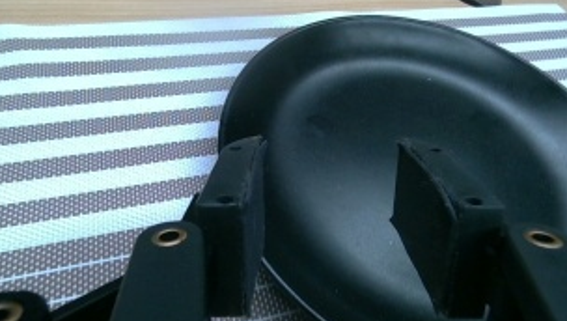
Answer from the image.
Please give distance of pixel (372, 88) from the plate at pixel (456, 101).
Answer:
5.3 cm
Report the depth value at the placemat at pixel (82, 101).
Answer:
21.5 cm
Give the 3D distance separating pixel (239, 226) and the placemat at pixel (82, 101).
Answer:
17.1 cm
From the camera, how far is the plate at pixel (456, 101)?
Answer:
24.1 cm
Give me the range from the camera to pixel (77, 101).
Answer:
21.4 cm
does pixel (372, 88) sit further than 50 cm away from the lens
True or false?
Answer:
false
